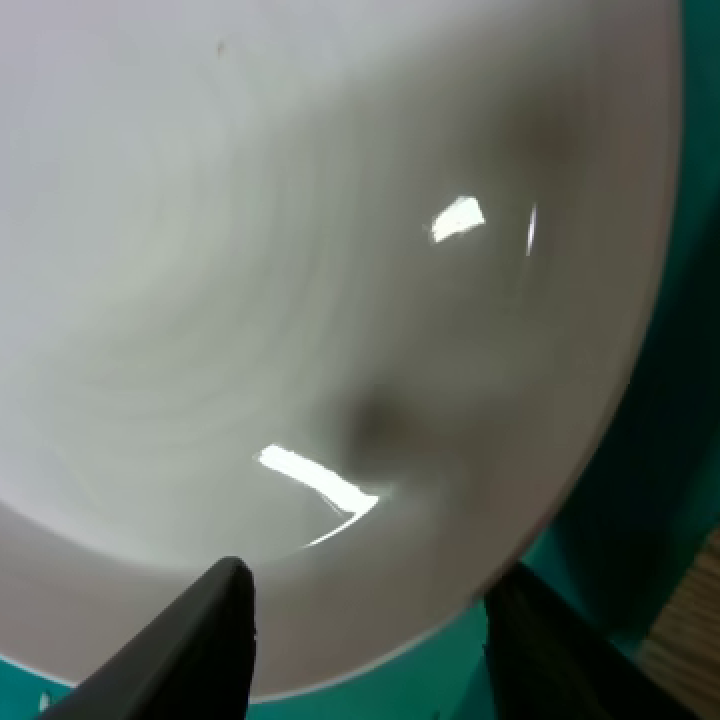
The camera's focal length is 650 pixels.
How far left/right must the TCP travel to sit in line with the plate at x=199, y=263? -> 30mm to the left
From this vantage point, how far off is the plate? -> About 113mm
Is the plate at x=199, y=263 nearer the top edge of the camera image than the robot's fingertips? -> Yes
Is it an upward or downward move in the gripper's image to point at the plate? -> Up
